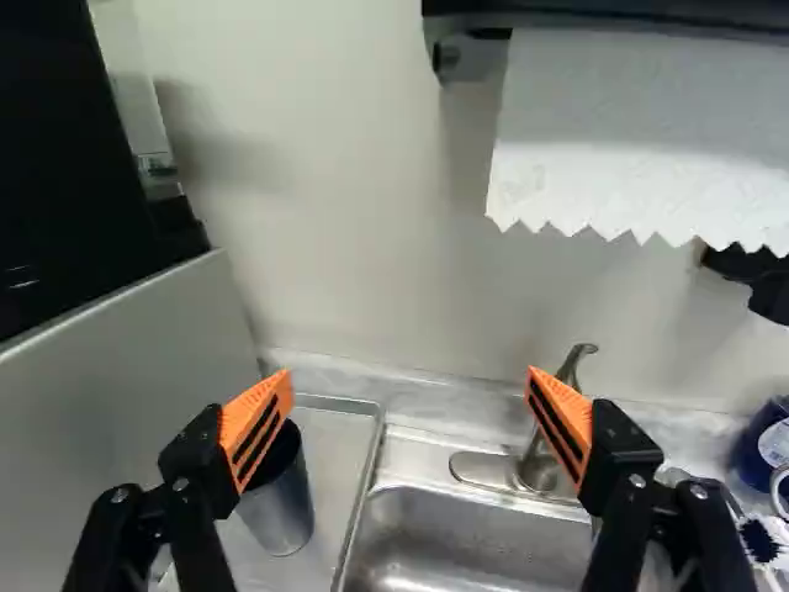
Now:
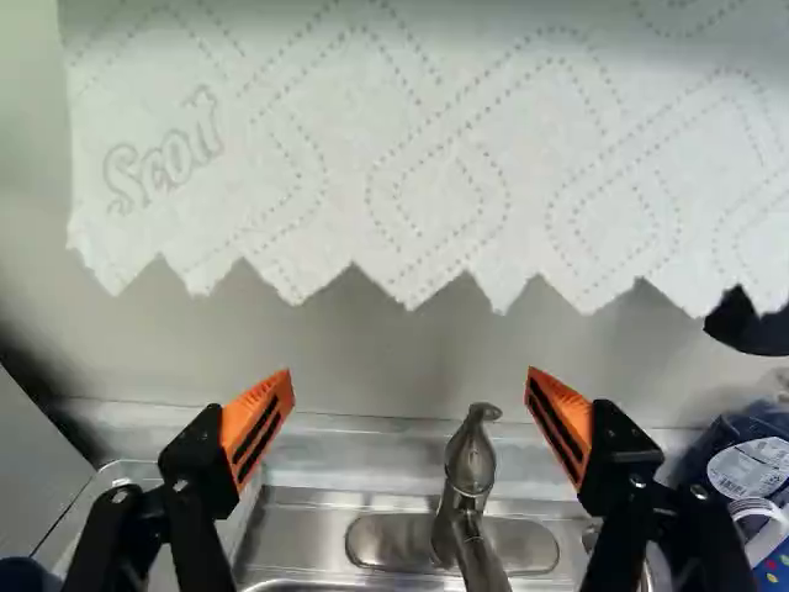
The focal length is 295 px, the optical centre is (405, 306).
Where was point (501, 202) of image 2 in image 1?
[637, 207]
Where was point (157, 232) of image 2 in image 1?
[516, 213]
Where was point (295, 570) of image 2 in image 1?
[413, 479]
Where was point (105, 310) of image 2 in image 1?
[303, 278]
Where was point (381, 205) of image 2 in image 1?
[595, 207]
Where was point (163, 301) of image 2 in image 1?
[344, 274]
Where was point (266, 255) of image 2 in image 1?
[554, 222]
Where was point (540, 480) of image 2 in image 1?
hidden
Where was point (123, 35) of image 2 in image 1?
[516, 150]
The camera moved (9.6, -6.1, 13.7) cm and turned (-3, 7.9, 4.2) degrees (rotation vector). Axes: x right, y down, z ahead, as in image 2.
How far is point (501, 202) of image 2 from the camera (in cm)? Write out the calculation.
Match in image 1: (637, 207)
Lens distortion: small
With the camera's turn undone = (637, 207) rotated by (3, -7.9, -4.2) degrees = (573, 185)
Parallax in x = 573 - 501 = 72 px
Pixels from centre = 573 - 405 = 168 px
Depth = (focal length · move right - pixels from centre · move ahead) / parallax = (295 · 9.6 - 168 · 13.7) / 72 = (2832 - 2301.6) / 72 = 530.4 / 72 = 7.4 cm
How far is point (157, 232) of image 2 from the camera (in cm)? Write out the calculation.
Match in image 1: (516, 213)
Lens distortion: small
With the camera's turn undone = (516, 213) rotated by (3, -7.9, -4.2) degrees = (466, 193)
Parallax in x = 466 - 157 = 309 px
Pixels from centre = 466 - 405 = 61 px
Depth = (focal length · move right - pixels from centre · move ahead) / parallax = (295 · 9.6 - 61 · 13.7) / 309 = (2832 - 835.7) / 309 = 1996.3 / 309 = 6.5 cm
